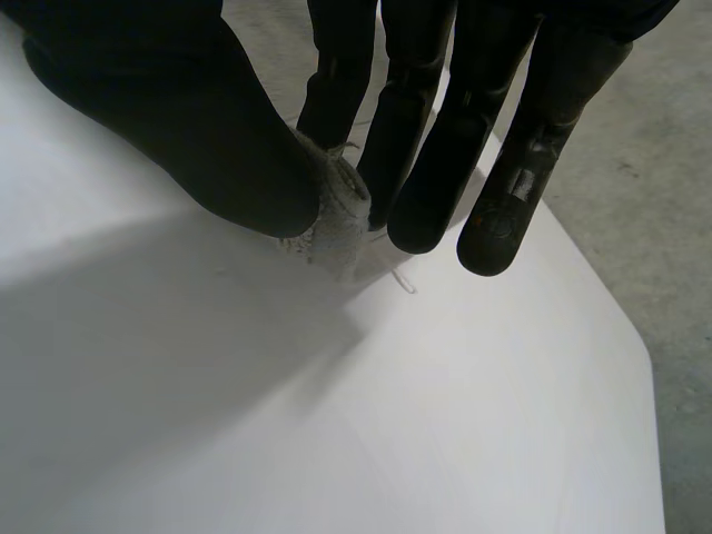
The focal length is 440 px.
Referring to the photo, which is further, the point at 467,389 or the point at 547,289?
the point at 547,289

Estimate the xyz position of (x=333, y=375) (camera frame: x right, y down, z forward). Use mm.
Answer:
(-8, 50, 194)

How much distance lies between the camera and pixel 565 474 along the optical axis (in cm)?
28.9

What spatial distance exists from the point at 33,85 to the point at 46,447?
0.136 metres

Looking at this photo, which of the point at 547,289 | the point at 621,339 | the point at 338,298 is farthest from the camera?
the point at 621,339

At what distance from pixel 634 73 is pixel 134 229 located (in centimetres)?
60.2

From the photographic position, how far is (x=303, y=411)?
0.571ft

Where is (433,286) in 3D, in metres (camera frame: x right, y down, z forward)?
(0.054, 0.015, 0.290)

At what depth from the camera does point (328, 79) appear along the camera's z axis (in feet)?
0.488

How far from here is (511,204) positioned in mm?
118

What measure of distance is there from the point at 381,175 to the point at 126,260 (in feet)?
0.314

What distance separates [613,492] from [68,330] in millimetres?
374

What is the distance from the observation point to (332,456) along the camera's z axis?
0.173 m

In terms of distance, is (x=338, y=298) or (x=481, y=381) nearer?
(x=338, y=298)

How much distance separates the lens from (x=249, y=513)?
0.141m

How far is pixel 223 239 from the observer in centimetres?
19.2

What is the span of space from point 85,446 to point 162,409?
0.024 meters

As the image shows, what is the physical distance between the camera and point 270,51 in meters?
0.314

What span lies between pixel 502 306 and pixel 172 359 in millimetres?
264

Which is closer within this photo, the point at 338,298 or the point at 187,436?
the point at 187,436

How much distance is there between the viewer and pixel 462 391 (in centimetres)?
25.4

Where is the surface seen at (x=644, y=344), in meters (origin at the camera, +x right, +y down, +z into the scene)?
(0.417, 0.115, 0.619)

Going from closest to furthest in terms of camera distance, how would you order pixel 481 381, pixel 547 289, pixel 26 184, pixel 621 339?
pixel 26 184 → pixel 481 381 → pixel 547 289 → pixel 621 339
